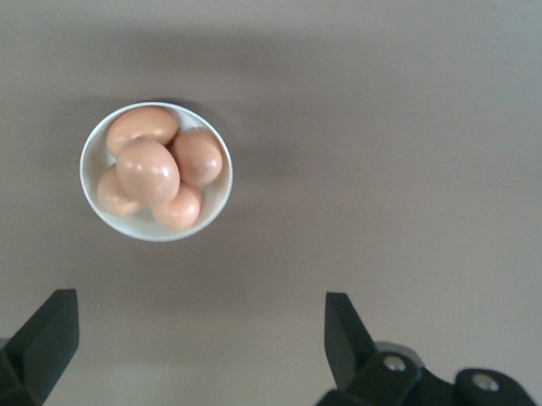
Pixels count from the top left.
To slide the bowl at (140, 226) to the nearest side edge of the photo, which way should it move, left or right?
Answer:
left
Suppose a fan blew on the egg at (146, 166) from the side that faces the centre of the picture. Which way would it get pushed, left or right?
Answer:
left
